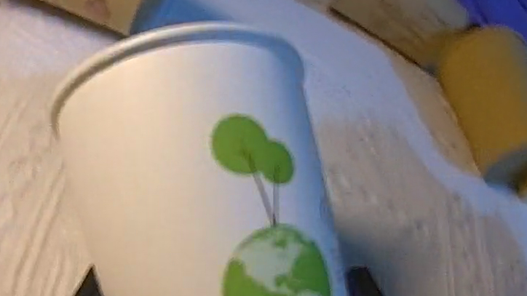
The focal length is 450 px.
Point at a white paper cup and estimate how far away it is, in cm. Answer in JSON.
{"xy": [219, 260], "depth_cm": 8.5}
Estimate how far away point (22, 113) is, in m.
0.17
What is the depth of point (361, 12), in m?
0.27
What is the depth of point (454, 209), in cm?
22.0
